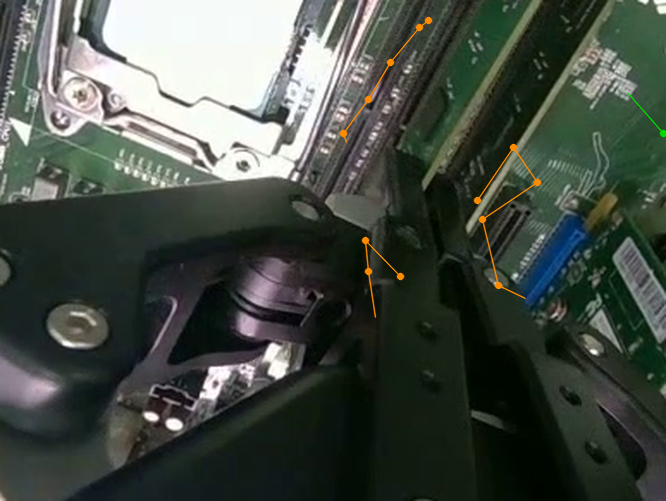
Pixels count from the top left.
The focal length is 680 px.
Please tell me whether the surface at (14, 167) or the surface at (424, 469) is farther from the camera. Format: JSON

{"result": "surface at (14, 167)"}

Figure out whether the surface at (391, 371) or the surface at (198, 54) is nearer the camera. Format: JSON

{"result": "surface at (391, 371)"}

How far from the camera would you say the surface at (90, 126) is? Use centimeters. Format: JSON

{"result_cm": 19.1}

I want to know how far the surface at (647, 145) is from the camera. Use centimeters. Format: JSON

{"result_cm": 18.0}

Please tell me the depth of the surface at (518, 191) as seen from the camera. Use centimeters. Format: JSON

{"result_cm": 18.9}

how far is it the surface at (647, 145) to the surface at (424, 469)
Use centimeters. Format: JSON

{"result_cm": 14.3}

